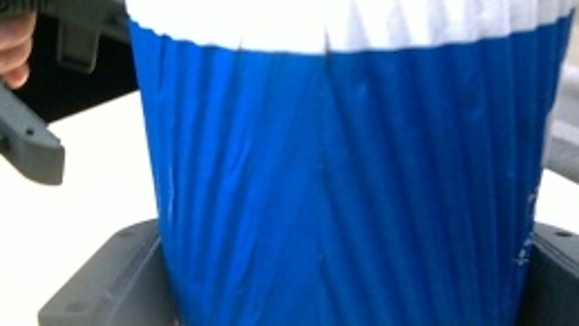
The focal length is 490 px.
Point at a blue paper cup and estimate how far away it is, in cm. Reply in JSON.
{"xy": [349, 70], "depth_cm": 4.9}
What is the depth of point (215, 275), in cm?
6.6
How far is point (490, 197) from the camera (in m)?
0.060
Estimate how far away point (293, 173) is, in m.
0.055
